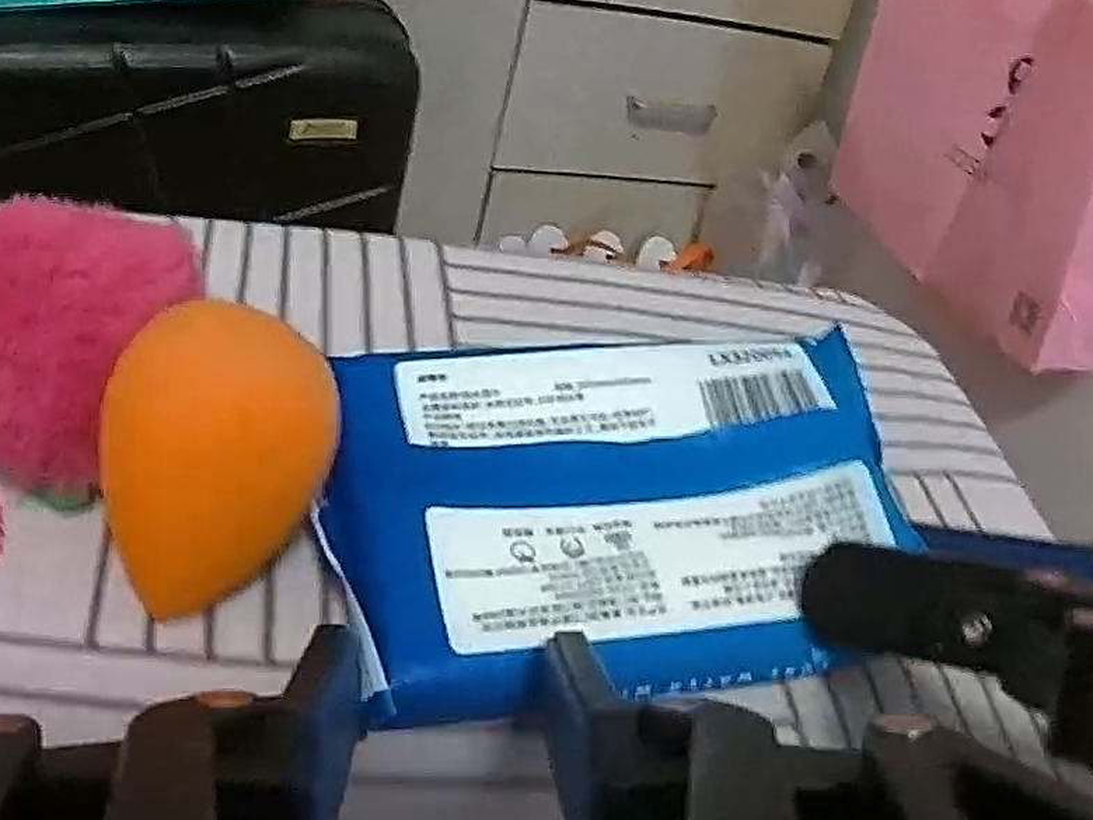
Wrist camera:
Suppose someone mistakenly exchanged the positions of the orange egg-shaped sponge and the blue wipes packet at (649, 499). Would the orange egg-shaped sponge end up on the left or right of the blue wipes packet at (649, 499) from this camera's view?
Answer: Right.
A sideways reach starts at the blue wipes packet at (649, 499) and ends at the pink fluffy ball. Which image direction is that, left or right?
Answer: Left.
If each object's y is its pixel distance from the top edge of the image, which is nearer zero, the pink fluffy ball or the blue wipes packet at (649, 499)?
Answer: The pink fluffy ball.
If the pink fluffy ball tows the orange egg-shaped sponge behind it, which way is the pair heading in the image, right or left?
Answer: Left.
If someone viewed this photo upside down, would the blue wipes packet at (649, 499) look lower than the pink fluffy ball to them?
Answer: No.
